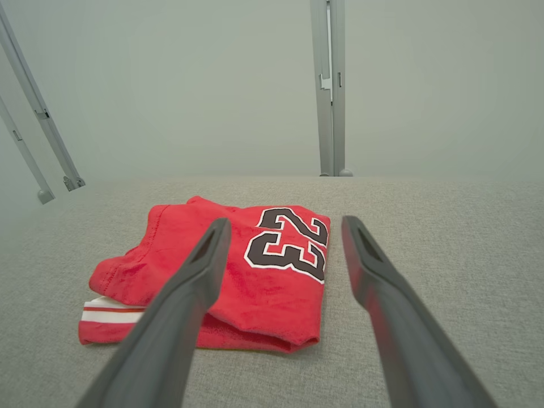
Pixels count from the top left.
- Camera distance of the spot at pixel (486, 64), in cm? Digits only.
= 59.6
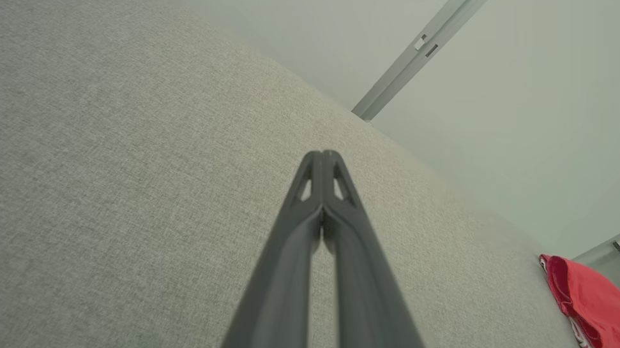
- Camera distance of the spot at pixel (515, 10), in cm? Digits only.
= 66.2
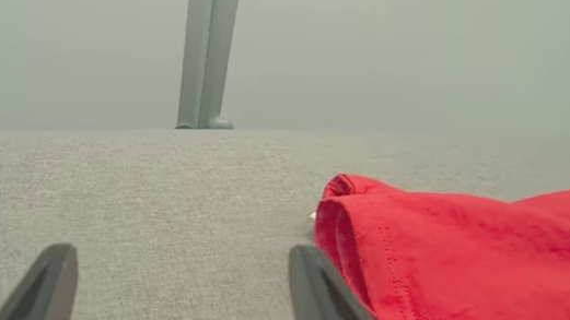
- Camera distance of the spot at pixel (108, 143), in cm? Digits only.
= 39.1
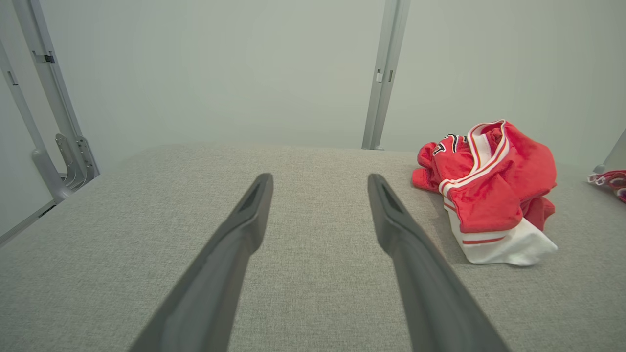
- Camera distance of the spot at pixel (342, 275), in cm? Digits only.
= 23.7
